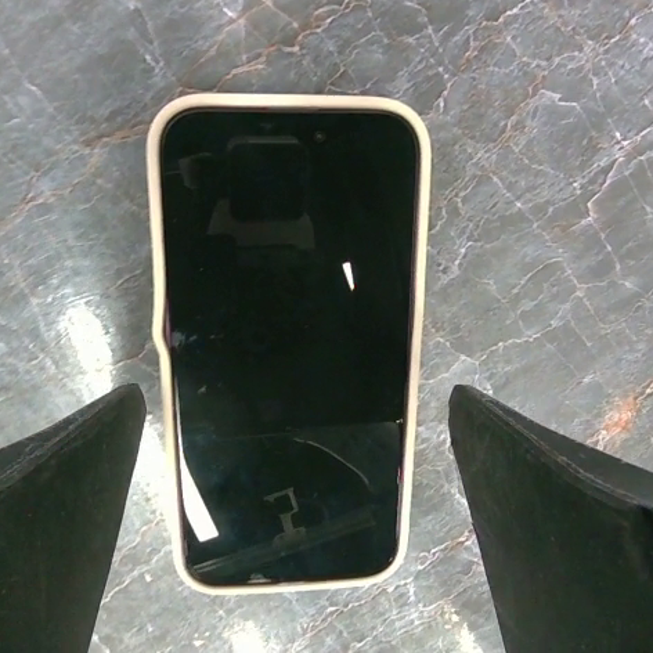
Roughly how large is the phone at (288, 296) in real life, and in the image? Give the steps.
Actual size ≈ 15.1 cm
Edge pixels: (288, 94), (288, 591)
Apparent size = 591 - 94 = 497 px
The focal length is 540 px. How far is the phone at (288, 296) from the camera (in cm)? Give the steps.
Depth = focal length · actual size / apparent size = 540 · 15.1 / 497 = 16.4 cm
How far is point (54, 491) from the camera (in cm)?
9.7
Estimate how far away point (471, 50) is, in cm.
15.1
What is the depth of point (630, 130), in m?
0.162
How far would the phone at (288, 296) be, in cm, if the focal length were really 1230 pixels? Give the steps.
Depth = focal length · actual size / apparent size = 1230 · 15.1 / 497 = 37.4 cm
